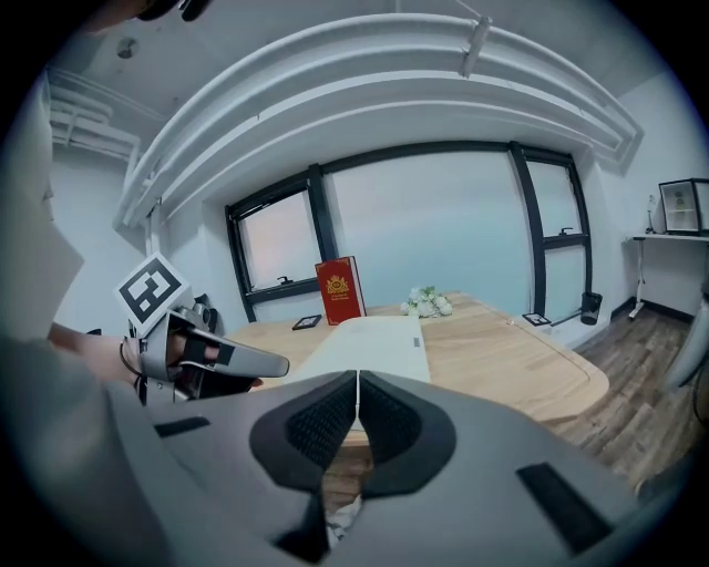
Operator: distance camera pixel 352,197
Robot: 45.9 inches.
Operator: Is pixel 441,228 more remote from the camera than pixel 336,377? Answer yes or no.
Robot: Yes.
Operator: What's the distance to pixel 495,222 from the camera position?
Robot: 40.3 inches.
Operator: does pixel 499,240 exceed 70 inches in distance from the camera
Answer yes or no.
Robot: No.
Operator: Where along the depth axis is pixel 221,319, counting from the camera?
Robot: 43.9 inches.
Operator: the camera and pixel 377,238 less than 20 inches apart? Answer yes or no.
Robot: No.
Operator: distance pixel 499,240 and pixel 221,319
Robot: 89.7 inches.
